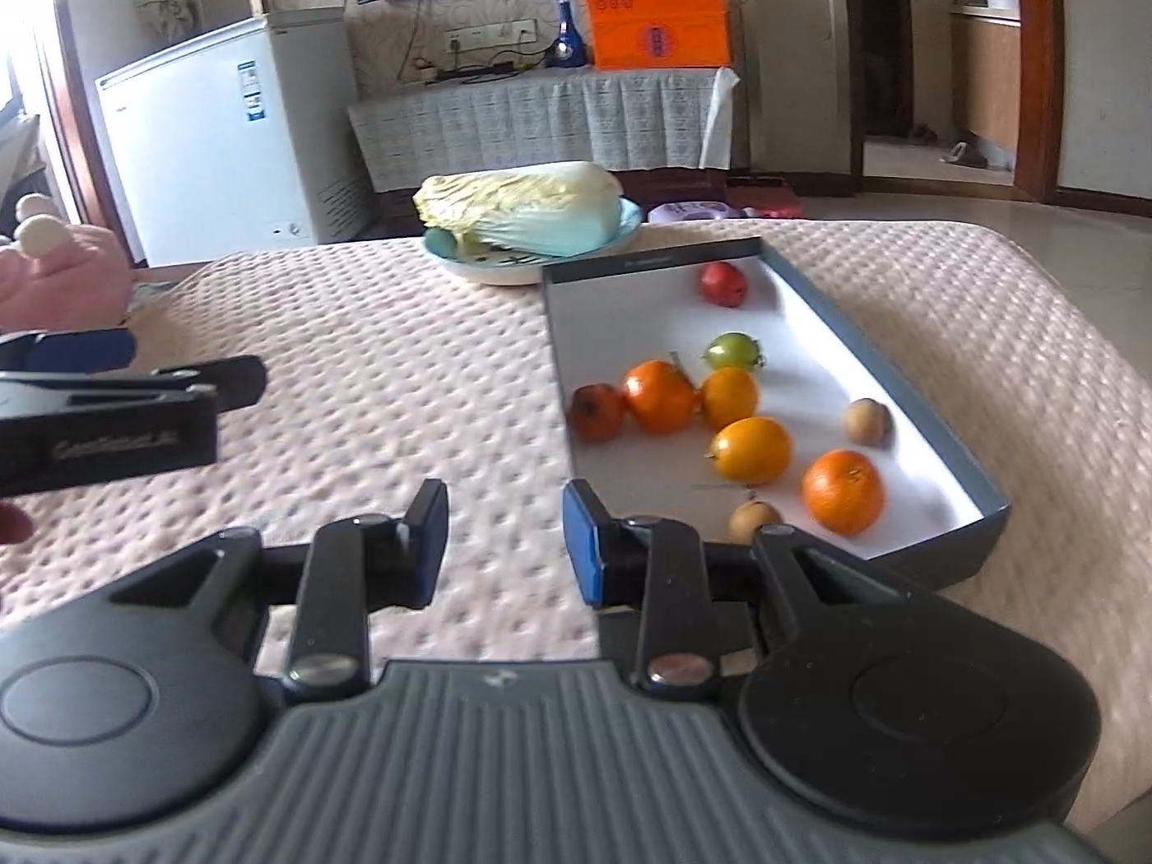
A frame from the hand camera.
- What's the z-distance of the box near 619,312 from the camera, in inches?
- roughly 17.3 inches
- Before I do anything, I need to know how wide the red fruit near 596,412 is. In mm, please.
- roughly 29 millimetres
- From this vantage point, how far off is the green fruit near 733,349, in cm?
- roughly 33.5 centimetres
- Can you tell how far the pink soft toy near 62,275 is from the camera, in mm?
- roughly 492 millimetres
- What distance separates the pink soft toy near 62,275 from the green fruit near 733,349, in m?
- roughly 0.597 metres
